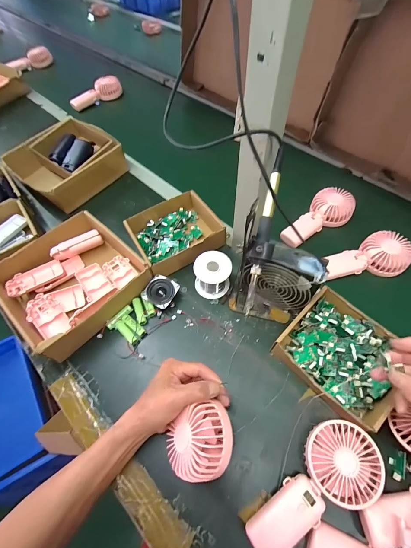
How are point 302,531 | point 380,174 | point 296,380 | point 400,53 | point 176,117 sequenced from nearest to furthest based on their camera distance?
point 302,531 → point 296,380 → point 400,53 → point 380,174 → point 176,117

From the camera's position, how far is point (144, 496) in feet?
1.115

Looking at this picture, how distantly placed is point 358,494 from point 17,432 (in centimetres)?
102.5

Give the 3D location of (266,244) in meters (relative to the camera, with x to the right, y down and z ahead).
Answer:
(0.075, -0.036, 0.318)

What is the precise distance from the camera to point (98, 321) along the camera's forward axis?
1.438 ft

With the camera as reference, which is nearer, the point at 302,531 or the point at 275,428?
the point at 302,531

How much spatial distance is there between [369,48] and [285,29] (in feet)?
1.554

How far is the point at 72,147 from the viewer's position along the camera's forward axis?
63.1 cm

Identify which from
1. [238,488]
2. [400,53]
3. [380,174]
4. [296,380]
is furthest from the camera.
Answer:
[380,174]

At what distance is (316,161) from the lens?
679 mm

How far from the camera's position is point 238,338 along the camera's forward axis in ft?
1.445

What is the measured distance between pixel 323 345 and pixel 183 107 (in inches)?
37.77

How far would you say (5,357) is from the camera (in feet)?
2.864

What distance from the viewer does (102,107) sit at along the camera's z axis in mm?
913

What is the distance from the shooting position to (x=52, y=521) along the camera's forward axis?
293 millimetres

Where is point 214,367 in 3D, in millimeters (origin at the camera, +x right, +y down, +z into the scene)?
(14, 151, 418)

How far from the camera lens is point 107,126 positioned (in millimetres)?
946

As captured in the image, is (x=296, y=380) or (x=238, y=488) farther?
(x=296, y=380)

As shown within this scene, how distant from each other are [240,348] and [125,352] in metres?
0.190

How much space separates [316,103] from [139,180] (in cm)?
48.7

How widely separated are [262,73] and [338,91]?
0.489m

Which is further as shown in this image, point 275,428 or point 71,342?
point 71,342

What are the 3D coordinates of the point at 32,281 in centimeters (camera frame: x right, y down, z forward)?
(-32.7, 1.6, 50.1)
